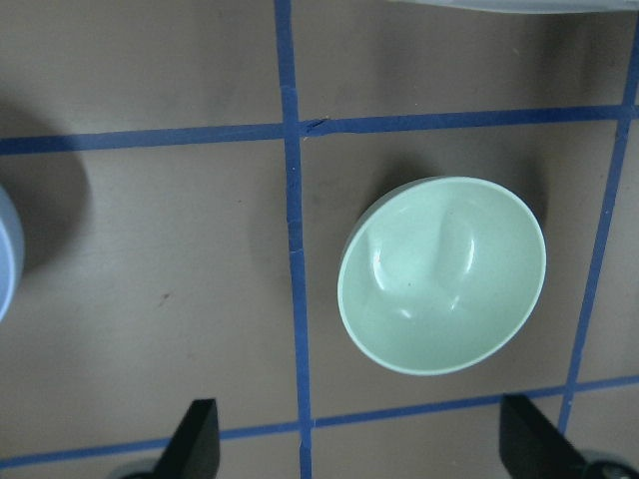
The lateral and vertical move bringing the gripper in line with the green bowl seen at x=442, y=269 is 8 centimeters right and 2 centimeters up.
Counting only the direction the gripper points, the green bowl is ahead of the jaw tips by 18 centimeters.
